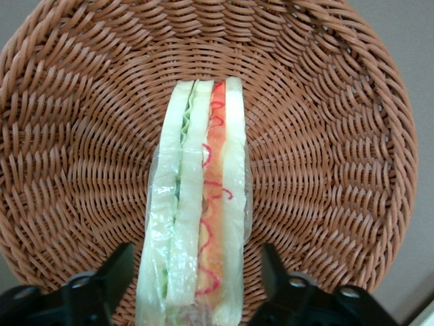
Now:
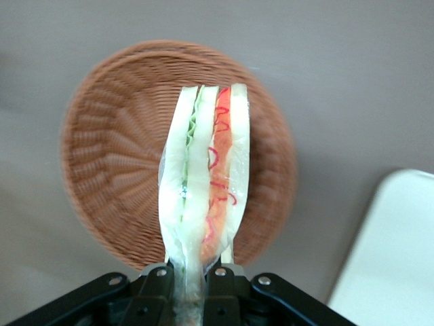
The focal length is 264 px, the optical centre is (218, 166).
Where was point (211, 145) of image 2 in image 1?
moved
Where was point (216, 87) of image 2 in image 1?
moved
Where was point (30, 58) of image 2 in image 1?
out of view
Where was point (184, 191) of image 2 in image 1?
moved
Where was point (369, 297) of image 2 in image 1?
out of view
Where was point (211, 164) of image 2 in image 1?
moved
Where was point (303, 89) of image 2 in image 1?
hidden
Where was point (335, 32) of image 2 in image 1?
out of view
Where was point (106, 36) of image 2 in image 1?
out of view
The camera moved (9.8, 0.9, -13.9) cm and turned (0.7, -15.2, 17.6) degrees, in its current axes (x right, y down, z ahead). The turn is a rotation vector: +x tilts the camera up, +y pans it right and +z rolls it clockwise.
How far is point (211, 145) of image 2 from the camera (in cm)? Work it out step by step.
Match in image 1: it moved, so can't triangulate
Estimated depth ≈ 14.5 cm
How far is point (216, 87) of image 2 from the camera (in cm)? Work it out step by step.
Match in image 1: it moved, so can't triangulate
Estimated depth ≈ 17.9 cm
